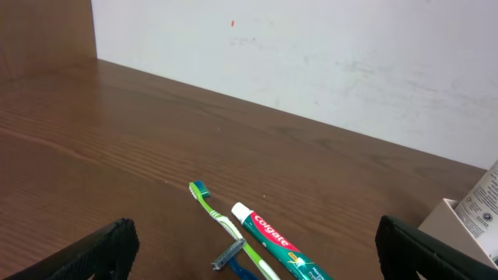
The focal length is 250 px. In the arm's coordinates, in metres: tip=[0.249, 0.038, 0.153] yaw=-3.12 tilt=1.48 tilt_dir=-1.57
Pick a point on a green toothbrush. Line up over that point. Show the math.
Green toothbrush: at (199, 190)
Spot straight below the gripper: below the picture
Error right in the picture ≈ -0.032 m
Error up in the picture ≈ 0.182 m
Picture right, in the arm's axes = (cos(yaw), sin(yaw)) = (cos(-3.12), sin(-3.12)) = (-1.000, -0.022)
Picture up, in the arm's axes = (-sin(yaw), cos(yaw)) = (0.022, -1.000)
Move = error right × picture right + error up × picture up = -0.032 × (-1.000, -0.022) + 0.182 × (0.022, -1.000) = (0.036, -0.181) m
Target = tip + move = (0.249, 0.038) + (0.036, -0.181) = (0.285, -0.143) m
Length of the move = √(0.036² + (-0.181)²) = 0.185 m
Lined up before the move (within 0.02 m)? 0.185 ≥ 0.02, so no
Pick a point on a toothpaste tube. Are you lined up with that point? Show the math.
Toothpaste tube: at (303, 268)
Spot straight below the gripper: below the picture
Error right in the picture ≈ 0.091 m
Error up in the picture ≈ 0.089 m
Picture right, in the arm's axes = (cos(yaw), sin(yaw)) = (cos(-3.12), sin(-3.12)) = (-1.000, -0.022)
Picture up, in the arm's axes = (-sin(yaw), cos(yaw)) = (0.022, -1.000)
Move = error right × picture right + error up × picture up = 0.091 × (-1.000, -0.022) + 0.089 × (0.022, -1.000) = (-0.089, -0.091) m
Target = tip + move = (0.249, 0.038) + (-0.089, -0.091) = (0.160, -0.053) m
Length of the move = √((-0.089)² + (-0.091)²) = 0.127 m
Lined up (within 0.02 m)? 0.127 ≥ 0.02, so no
